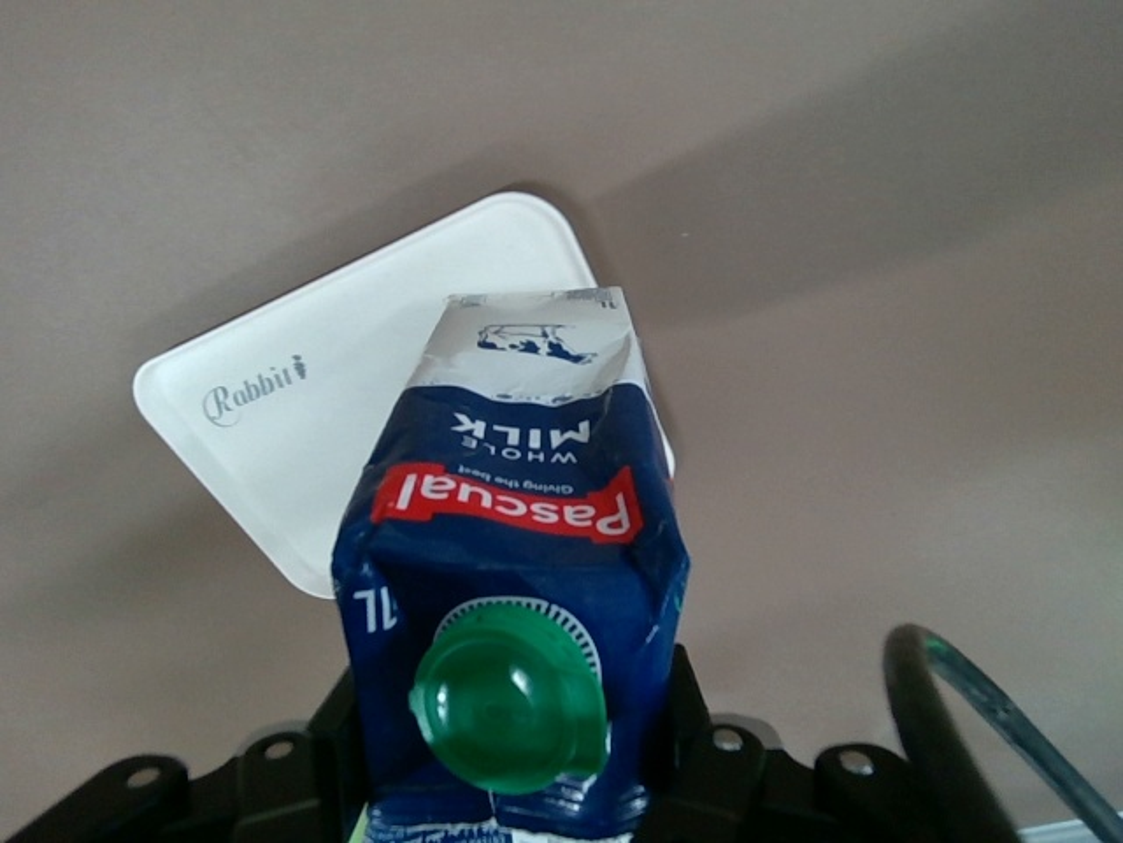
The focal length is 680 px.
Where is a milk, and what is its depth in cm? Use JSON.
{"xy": [511, 510], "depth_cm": 13.6}
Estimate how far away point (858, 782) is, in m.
0.10
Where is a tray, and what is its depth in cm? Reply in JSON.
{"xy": [283, 441], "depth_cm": 45.1}
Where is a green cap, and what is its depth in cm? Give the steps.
Location: (511, 691)
Edges: (480, 605), (532, 791)
Apparent span = sqrt((532 - 480)**2 + (791 - 605)**2) = 193 px
True span ~ 3.3 cm
Depth = focal length * true span / apparent span = 680 * 3.3 / 193 = 11.6 cm
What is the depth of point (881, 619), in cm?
51.2
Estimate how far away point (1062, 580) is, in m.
0.48
